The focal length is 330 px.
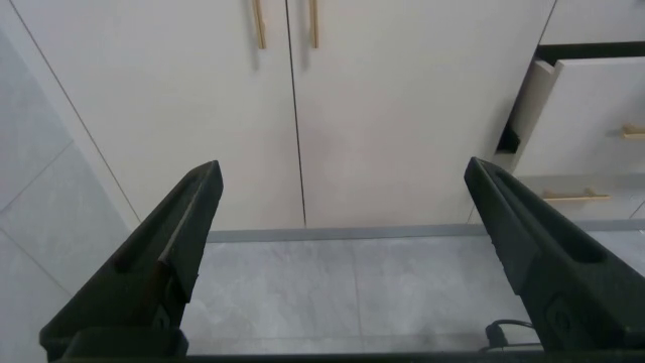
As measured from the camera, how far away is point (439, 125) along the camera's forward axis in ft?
2.121

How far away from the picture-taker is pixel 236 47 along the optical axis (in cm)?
52.5

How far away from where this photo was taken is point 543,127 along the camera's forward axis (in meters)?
0.596

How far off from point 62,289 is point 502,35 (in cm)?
89.1

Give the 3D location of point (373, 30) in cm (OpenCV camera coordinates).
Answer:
(8.2, -24.8, 51.7)

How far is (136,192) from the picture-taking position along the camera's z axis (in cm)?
72.1

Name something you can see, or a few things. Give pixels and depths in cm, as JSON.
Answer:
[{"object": "floor", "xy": [352, 292], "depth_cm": 84.0}, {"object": "cupboard doors", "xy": [287, 101], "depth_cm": 59.6}]

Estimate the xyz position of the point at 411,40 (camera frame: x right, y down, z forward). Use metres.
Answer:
(0.147, -0.238, 0.529)

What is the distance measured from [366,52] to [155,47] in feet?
1.122

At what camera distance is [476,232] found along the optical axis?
952 mm

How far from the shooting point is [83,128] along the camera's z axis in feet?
1.977

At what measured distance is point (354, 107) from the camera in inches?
24.04

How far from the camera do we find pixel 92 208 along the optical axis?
26.16 inches

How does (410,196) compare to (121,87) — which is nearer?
(121,87)

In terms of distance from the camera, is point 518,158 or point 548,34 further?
point 518,158

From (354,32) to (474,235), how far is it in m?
0.705

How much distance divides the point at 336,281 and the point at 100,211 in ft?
1.901

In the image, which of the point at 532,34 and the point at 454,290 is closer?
the point at 532,34
